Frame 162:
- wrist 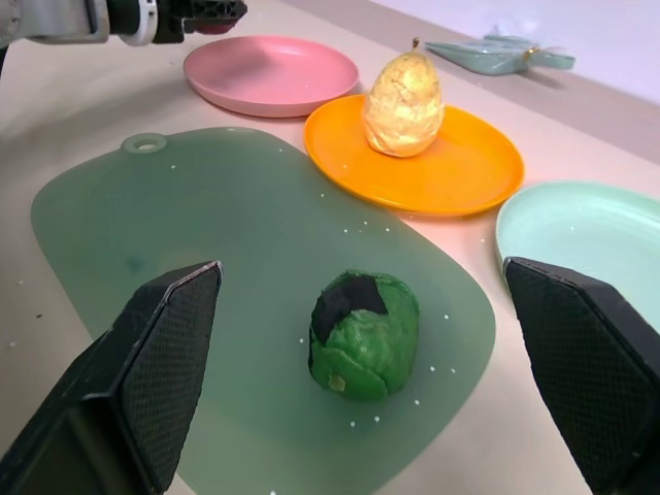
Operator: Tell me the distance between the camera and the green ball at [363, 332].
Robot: ~173 mm
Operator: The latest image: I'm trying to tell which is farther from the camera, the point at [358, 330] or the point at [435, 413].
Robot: The point at [435, 413]
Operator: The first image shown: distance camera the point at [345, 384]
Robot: ~177 mm
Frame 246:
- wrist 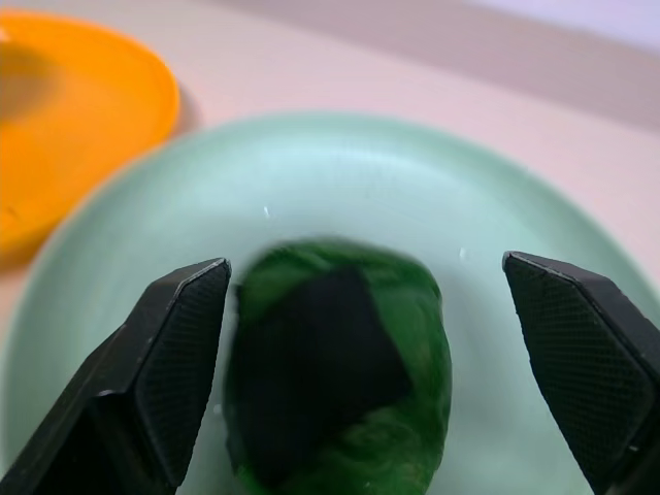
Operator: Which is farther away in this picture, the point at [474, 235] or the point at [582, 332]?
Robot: The point at [474, 235]
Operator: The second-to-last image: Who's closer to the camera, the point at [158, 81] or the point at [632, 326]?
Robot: The point at [632, 326]
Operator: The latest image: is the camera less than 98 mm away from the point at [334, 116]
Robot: No
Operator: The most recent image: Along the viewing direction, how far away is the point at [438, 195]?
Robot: ~181 mm
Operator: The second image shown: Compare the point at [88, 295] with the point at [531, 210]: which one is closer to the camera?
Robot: The point at [88, 295]
